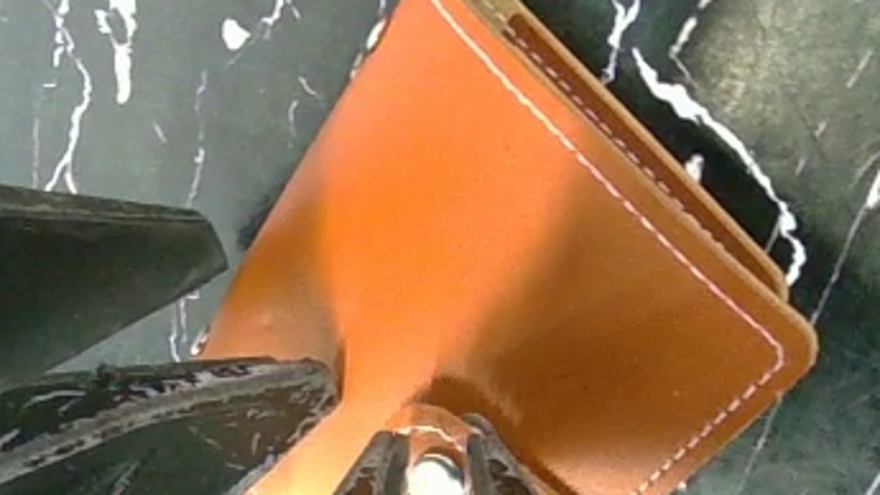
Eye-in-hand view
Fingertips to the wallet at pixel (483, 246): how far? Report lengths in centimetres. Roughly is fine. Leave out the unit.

3

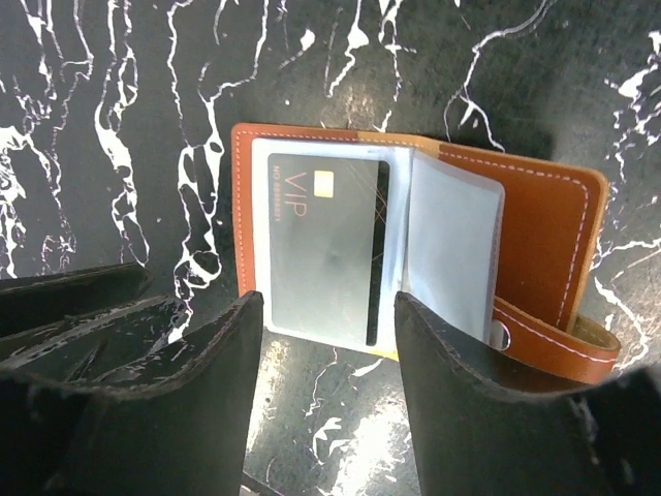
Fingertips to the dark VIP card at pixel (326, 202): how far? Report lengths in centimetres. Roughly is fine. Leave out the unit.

5

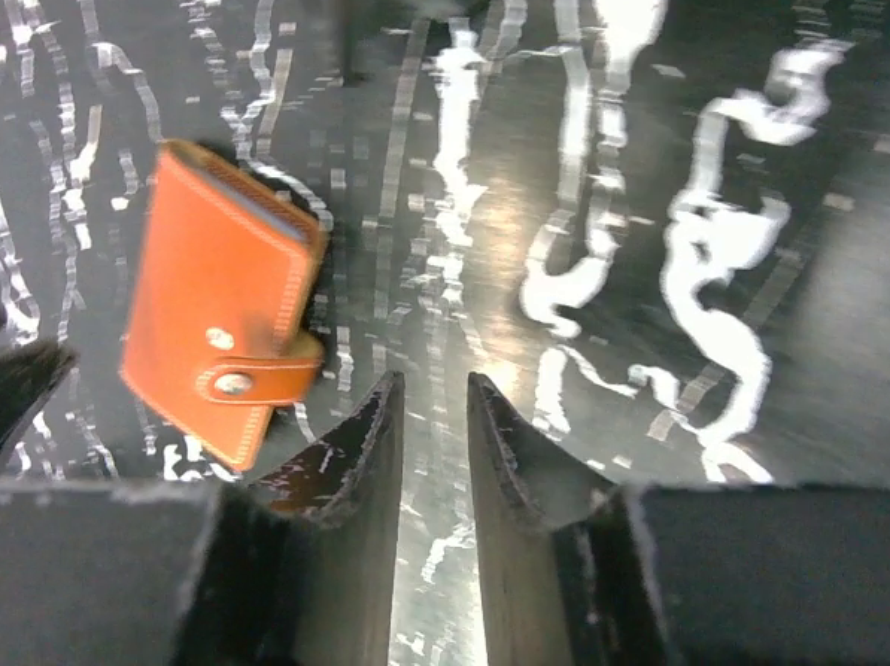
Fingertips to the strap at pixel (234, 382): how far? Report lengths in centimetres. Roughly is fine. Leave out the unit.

8

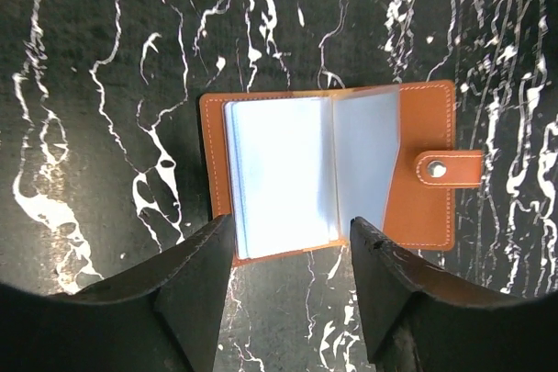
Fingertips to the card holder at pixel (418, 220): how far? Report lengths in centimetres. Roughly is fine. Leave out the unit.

11

